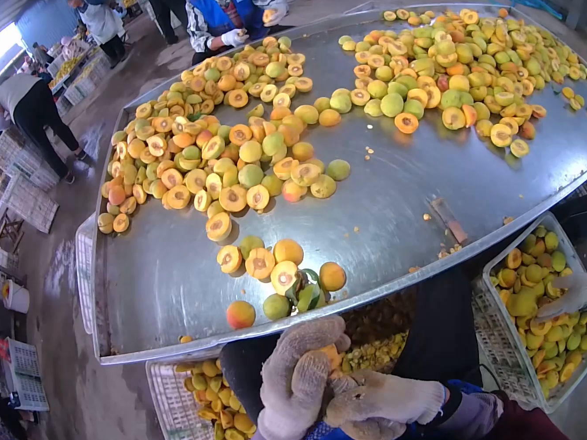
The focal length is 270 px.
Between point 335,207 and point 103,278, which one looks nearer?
point 335,207

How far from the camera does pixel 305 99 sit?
0.817 meters

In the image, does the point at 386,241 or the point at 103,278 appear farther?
the point at 103,278

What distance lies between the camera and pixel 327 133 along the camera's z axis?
0.820 metres

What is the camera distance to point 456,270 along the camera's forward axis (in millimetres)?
466

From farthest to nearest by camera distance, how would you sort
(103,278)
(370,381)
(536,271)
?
(103,278)
(536,271)
(370,381)

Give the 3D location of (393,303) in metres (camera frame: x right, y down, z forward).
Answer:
(0.313, 0.272, 0.788)

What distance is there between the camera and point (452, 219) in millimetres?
505

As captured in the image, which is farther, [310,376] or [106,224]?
[106,224]

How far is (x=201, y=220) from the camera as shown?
70.2cm

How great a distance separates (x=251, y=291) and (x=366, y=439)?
418 mm

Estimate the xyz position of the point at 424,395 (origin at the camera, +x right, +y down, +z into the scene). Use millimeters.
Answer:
(133, 190, 216)

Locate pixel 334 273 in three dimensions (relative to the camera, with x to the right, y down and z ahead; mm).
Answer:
(78, 106, 518)

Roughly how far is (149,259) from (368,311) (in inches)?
26.66

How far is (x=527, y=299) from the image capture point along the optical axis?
20.43 inches

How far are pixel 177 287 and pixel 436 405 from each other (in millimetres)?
604

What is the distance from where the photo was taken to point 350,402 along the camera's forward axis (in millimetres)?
213

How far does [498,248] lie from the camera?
1.825 feet

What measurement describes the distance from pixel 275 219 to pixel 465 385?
550 millimetres

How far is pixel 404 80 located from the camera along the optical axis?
0.663 metres

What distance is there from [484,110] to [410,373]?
721 mm

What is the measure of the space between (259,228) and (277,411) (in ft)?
1.522

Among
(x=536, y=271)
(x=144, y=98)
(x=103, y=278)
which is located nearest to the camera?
(x=536, y=271)
